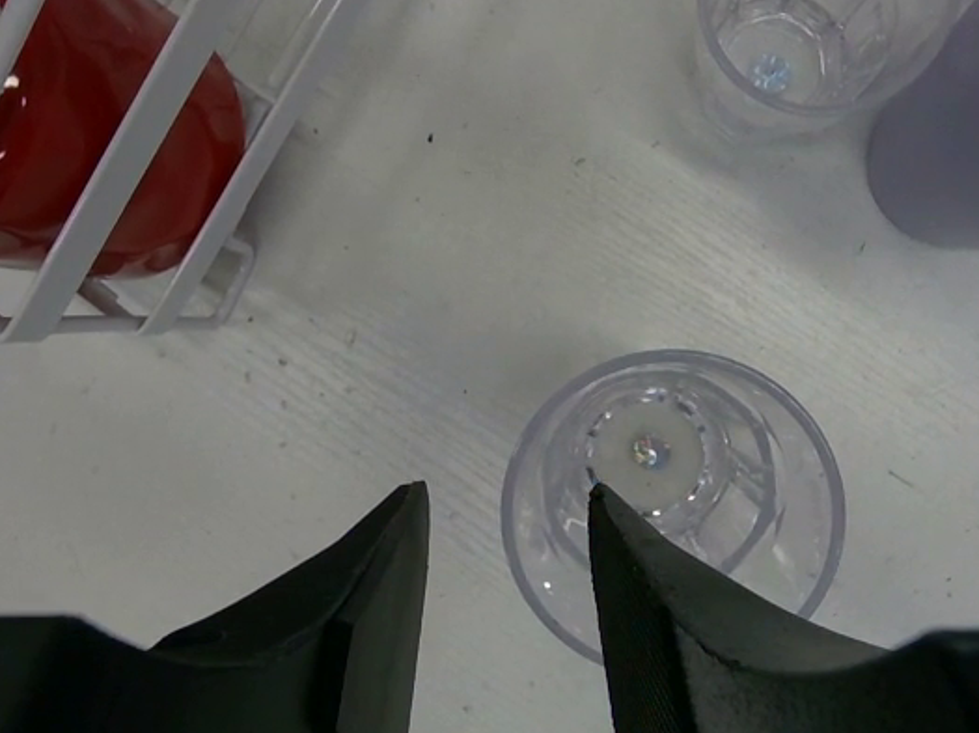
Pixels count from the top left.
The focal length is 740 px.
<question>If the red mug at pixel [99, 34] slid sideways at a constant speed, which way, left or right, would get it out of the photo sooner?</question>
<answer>left</answer>
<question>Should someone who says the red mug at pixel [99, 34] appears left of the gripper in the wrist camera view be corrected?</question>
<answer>no</answer>
